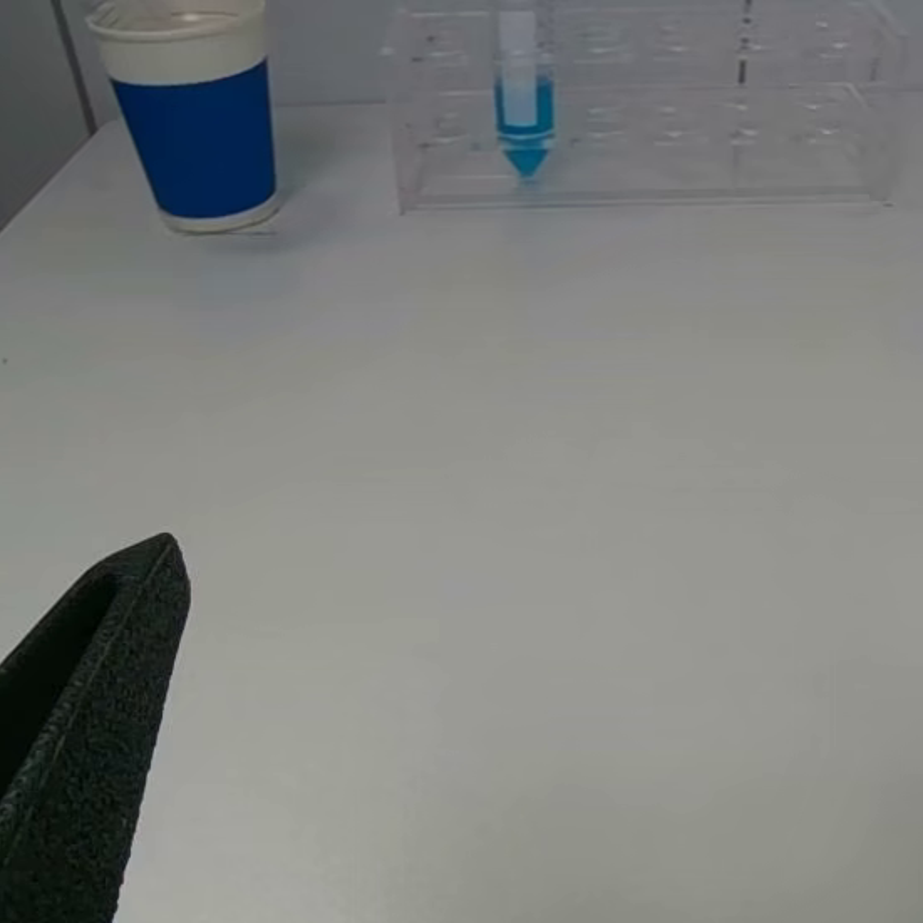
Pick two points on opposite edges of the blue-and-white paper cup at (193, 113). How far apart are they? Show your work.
True size ≈ 6.7 cm
Endpoints: (125, 118), (270, 108)
Size in the image = √((270 − 125)² + (118 − 108)²) = 145 px
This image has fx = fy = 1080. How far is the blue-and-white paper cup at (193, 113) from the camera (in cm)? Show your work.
Depth = focal length × true size ÷ size in the image = 1080 × 6.7 ÷ 145 = 49.9 cm
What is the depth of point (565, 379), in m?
0.417
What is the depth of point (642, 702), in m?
0.290
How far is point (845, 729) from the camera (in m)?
0.280
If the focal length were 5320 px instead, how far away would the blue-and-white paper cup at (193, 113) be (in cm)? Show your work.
Depth = focal length × true size ÷ size in the image = 5320 × 6.7 ÷ 145 = 245.8 cm
